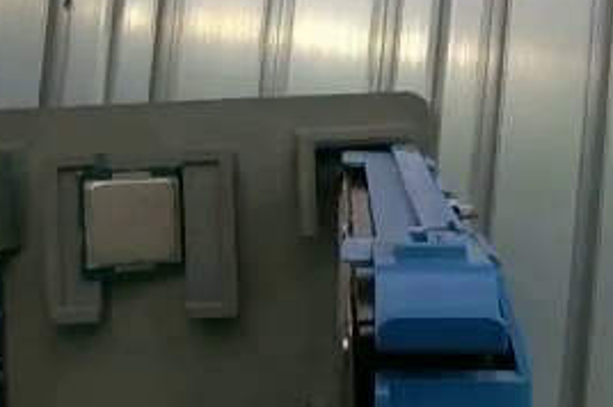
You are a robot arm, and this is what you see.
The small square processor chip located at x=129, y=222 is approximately 1.2 inches in width.
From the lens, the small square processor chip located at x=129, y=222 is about 12.3 inches away.
